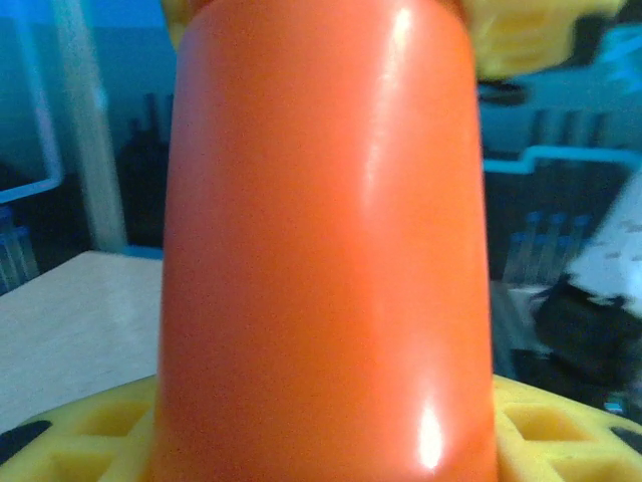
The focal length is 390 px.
* **deeper object, the point at x=451, y=42 vs the point at x=519, y=151:** point at x=519, y=151
* **deeper object, the point at x=107, y=379 vs the point at x=380, y=61:** point at x=107, y=379
* **deeper object, the point at x=52, y=356 vs the point at x=583, y=421:** point at x=52, y=356
* **the point at x=185, y=60 depth estimate (cm):** 6.2
* **dist the point at x=107, y=379 to the point at x=519, y=151 (cm):** 66.1
